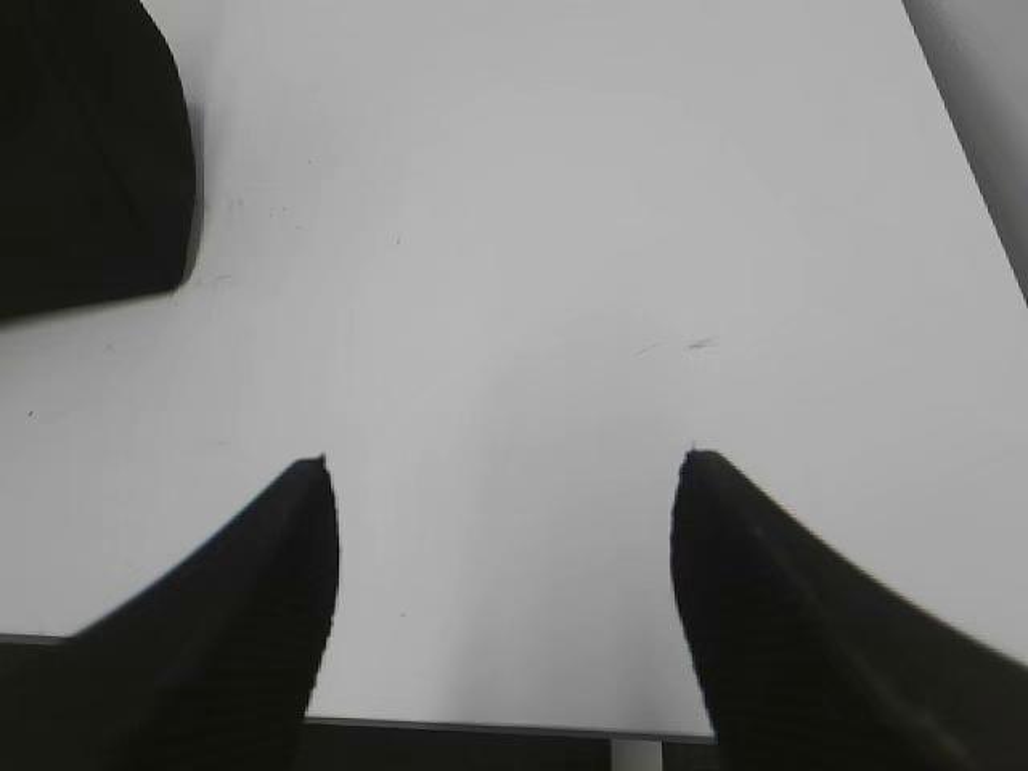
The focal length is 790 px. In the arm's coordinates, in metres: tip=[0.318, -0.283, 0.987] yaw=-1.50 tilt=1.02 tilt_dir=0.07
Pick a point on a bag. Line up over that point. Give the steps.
Bag: pixel (89, 159)
Where the gripper would land: (502, 742)
Error right in the picture ≈ -0.176 m
Error up in the picture ≈ 0.217 m
Picture right, in the arm's axes = (cos(yaw), sin(yaw)) = (cos(-1.50), sin(-1.50)) = (0.071, -0.997)
Picture up, in the arm's axes = (-sin(yaw), cos(yaw)) = (0.997, 0.071)
Move = error right * picture right + error up * picture up = -0.176 * (0.071, -0.997) + 0.217 * (0.997, 0.071) = (0.204, 0.191) m
Target = tip + move = (0.318, -0.283) + (0.204, 0.191) = (0.522, -0.092) m
Distance to move = sqrt(0.204^2 + 0.191^2) = 0.279 m
Lined up to begin with (within 0.02 m)? 0.279 >= 0.02, so no
